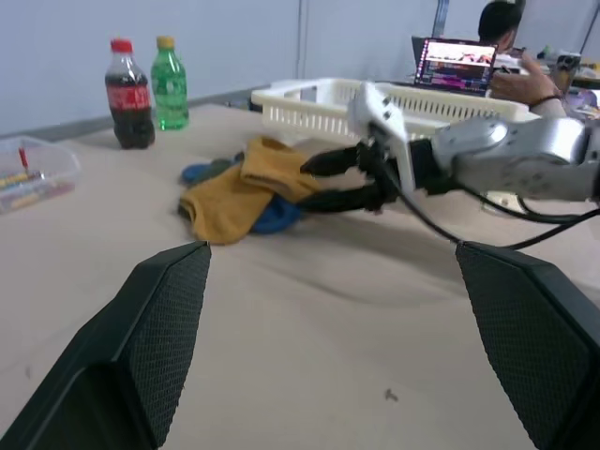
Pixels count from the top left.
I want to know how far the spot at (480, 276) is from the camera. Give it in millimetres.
91 millimetres from the camera.
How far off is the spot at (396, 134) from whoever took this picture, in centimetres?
Roughly 29.5 centimetres.
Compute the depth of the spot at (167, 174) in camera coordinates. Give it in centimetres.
Around 48.9 centimetres.
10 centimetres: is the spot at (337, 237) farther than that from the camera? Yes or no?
yes
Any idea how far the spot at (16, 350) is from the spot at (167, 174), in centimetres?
Somewhere around 30.1 centimetres.
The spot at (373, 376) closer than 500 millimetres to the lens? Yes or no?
yes
